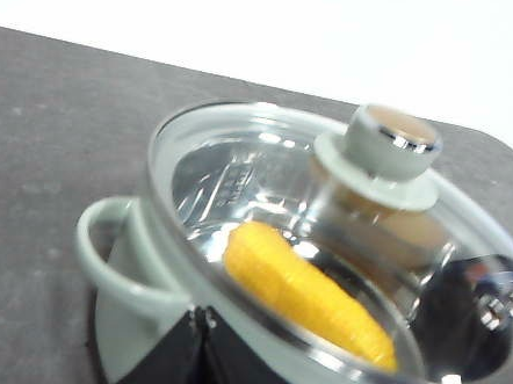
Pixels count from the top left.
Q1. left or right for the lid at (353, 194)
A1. Right

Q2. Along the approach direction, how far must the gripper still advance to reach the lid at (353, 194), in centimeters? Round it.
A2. ~13 centimeters

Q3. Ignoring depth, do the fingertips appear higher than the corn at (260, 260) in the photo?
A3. No

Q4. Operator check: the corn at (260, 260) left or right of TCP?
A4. Right

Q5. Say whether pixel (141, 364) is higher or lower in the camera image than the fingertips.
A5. Lower

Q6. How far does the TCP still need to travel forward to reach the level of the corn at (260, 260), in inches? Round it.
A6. ~7 inches

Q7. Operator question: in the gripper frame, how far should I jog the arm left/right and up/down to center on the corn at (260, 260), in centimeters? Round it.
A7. Right 4 centimeters, then down 7 centimeters

